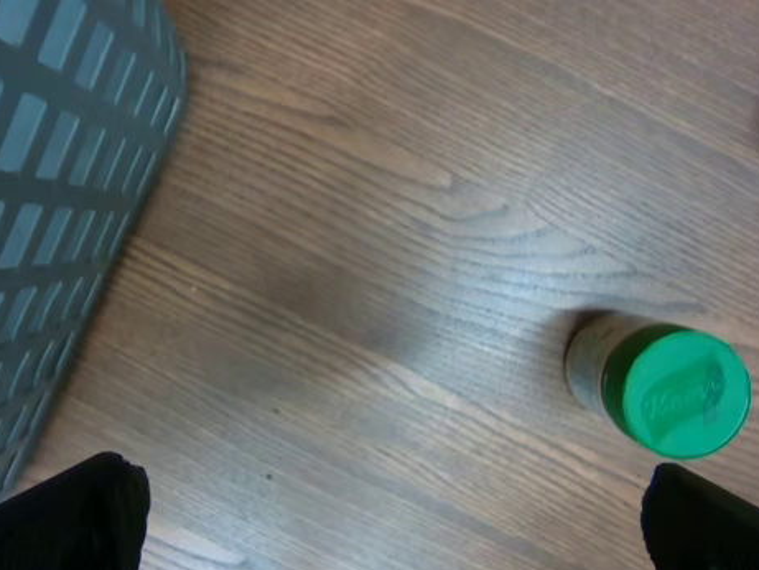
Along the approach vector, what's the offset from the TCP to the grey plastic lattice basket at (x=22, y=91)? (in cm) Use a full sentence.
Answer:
Along the gripper's pointing direction, the grey plastic lattice basket at (x=22, y=91) lies ahead of the fingertips by 10.6 centimeters.
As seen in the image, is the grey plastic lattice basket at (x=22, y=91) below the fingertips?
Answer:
No.
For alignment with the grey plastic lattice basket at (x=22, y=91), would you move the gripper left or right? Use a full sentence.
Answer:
Measured against the claw, the grey plastic lattice basket at (x=22, y=91) lies left.
